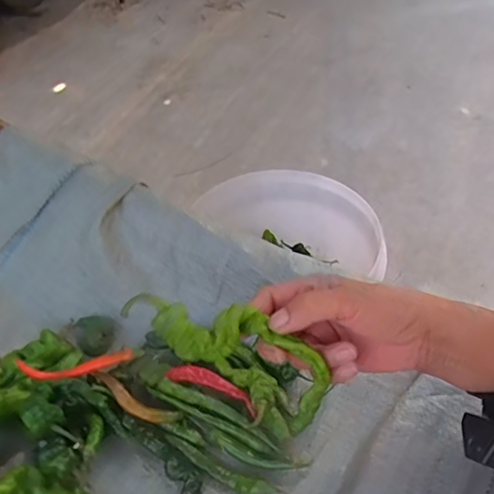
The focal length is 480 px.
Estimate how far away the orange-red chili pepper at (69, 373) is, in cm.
42.2
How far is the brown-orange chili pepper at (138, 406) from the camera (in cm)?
41.6
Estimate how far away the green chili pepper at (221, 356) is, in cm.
32.4
